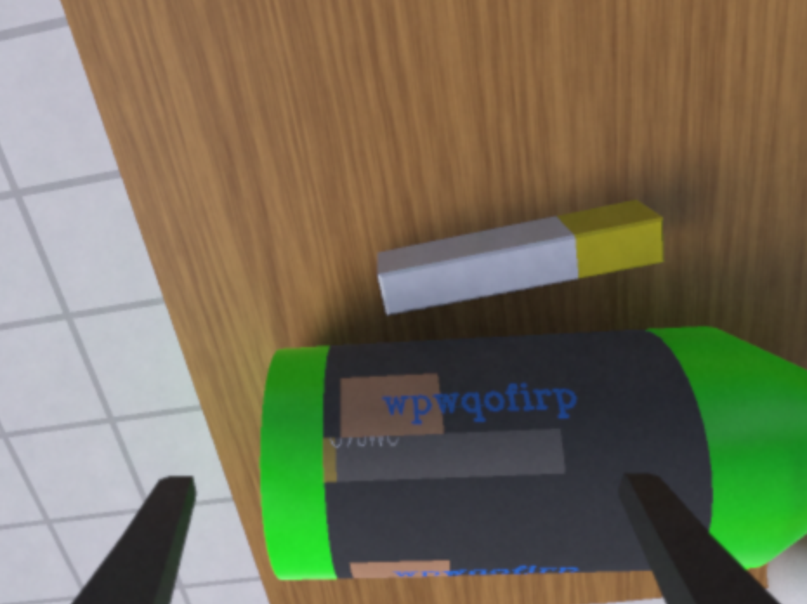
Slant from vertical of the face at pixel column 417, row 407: 30°
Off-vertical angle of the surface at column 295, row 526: 81°
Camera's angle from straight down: 25°
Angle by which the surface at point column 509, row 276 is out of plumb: 90°
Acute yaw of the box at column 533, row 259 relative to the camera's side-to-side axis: 11°
